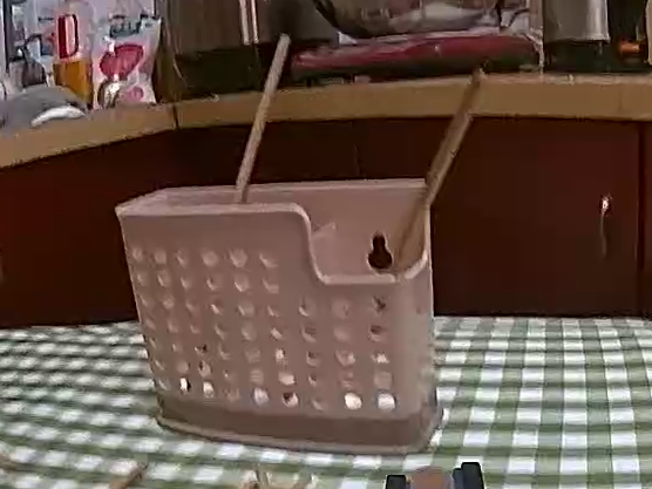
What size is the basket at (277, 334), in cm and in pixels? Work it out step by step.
True size: about 16.0 cm
Edge pixels: (271, 184), (285, 446)
Apparent size = sqrt((285 - 271)^2 + (446 - 184)^2) = 262 px
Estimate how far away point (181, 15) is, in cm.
112.2
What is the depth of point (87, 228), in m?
0.955
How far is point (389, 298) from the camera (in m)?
0.377
